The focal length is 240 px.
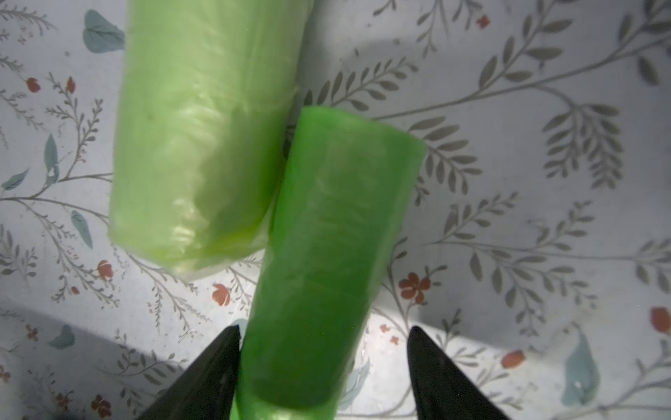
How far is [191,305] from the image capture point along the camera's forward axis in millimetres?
127

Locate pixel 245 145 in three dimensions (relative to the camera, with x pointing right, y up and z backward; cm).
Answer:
(-2.2, 1.6, -6.6)

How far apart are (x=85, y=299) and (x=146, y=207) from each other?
0.135m

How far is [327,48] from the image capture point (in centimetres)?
9.4

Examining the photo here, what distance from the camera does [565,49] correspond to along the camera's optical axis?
3.09 inches

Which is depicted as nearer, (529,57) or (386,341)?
(529,57)

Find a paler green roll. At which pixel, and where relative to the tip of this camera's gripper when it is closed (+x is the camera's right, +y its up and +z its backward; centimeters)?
(203, 137), offset (-3.3, 6.7, 3.3)

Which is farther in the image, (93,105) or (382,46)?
(93,105)

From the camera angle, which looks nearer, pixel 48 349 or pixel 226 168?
pixel 226 168

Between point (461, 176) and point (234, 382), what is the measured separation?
109 mm

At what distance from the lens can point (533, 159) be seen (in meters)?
0.085

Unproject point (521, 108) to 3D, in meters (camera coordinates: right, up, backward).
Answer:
(0.070, 0.032, -0.083)

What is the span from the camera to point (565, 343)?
9.1 centimetres

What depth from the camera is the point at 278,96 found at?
0.070m

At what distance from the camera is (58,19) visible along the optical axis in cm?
11.9

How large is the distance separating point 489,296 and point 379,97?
86 millimetres

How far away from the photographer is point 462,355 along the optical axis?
10.0cm
